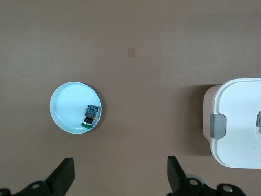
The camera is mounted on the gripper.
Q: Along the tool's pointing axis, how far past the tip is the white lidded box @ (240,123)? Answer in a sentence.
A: The axial distance from the jaws to the white lidded box @ (240,123) is 23.4 cm.
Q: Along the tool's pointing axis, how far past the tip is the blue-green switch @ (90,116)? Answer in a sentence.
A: The axial distance from the jaws to the blue-green switch @ (90,116) is 37.6 cm.
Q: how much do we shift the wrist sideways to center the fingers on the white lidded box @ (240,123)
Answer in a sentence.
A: The lateral move that lines the hand up with the white lidded box @ (240,123) is 28.8 cm to the right.
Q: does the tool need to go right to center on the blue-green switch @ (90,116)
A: No
